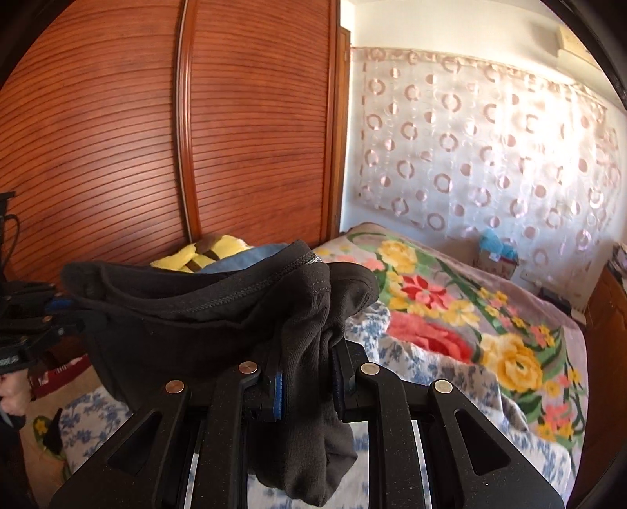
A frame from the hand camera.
(1) Is the spot at pixel (250, 316) nearer than 20 centimeters to the camera or not? Return a boolean.
Solution: True
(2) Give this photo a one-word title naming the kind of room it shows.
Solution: Bedroom
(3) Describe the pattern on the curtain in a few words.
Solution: rings and dots
(4) Nearer to camera: the wooden wardrobe near (157, 129), or the spot at pixel (386, 86)?
Solution: The wooden wardrobe near (157, 129)
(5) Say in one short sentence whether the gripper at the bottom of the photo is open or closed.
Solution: The gripper is partly open, with a gap between its two jaws.
(6) Distance between the wooden wardrobe near (157, 129) and the spot at pixel (211, 254) please
Solution: 42.5 centimeters
(7) Please estimate how far the spot at pixel (250, 316) lies from the spot at pixel (359, 101).
Solution: 215.9 centimeters
